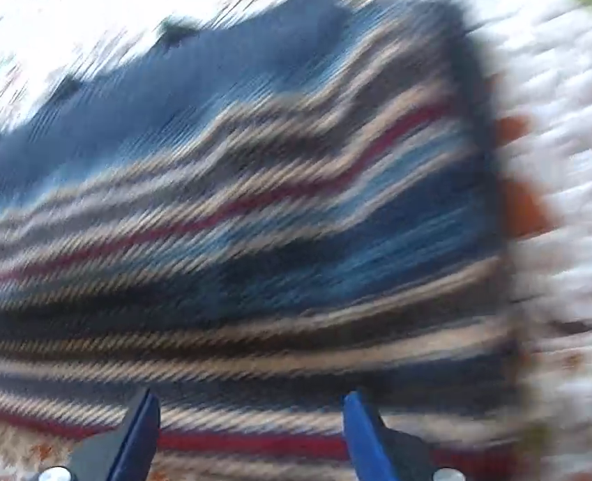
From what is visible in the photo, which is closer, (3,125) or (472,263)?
(472,263)

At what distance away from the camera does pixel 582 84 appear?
18.6cm

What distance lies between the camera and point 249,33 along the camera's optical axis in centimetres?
24.6

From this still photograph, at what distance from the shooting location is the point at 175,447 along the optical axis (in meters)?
0.191

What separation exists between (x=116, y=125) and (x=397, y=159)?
18.3 cm

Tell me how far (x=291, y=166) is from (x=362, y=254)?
0.176 feet

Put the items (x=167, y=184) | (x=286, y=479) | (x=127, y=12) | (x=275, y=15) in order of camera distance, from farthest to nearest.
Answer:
(x=127, y=12), (x=275, y=15), (x=167, y=184), (x=286, y=479)

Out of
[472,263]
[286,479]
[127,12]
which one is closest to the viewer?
[472,263]

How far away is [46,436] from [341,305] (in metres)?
0.214

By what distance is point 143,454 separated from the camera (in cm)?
9.0

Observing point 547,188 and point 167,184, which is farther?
point 167,184

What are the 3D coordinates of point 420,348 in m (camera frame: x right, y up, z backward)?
(0.047, -0.039, -0.151)

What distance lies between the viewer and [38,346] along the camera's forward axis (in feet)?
0.785

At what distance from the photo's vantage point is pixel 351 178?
180 millimetres

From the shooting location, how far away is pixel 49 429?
223 millimetres

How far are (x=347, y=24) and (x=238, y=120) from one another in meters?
0.079

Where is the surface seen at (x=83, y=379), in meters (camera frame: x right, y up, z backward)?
(-0.127, -0.081, -0.223)

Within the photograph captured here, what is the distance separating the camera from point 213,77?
235mm

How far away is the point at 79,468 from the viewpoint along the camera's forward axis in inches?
2.84

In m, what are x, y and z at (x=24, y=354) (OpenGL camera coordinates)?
(-0.186, -0.074, -0.245)

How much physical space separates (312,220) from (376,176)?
0.033 m

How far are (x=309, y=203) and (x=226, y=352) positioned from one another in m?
0.078

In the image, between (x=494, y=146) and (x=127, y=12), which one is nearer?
(x=494, y=146)
